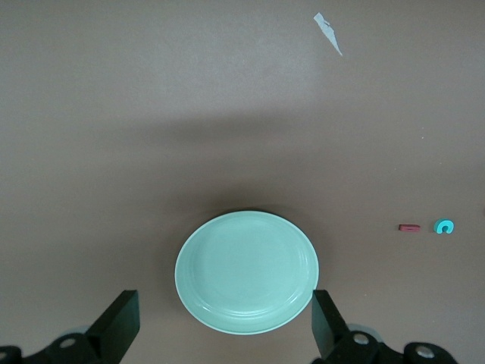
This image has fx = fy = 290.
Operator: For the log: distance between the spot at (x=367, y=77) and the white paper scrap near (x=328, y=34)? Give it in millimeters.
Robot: Approx. 72 mm
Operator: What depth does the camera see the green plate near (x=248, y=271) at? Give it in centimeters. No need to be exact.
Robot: Approx. 42 cm
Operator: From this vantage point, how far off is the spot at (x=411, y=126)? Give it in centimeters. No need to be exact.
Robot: Approx. 38 cm
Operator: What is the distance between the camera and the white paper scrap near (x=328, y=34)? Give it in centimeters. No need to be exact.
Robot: Approx. 34 cm
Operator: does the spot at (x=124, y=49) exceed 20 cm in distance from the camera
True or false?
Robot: True
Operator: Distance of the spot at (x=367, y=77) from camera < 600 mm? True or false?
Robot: True
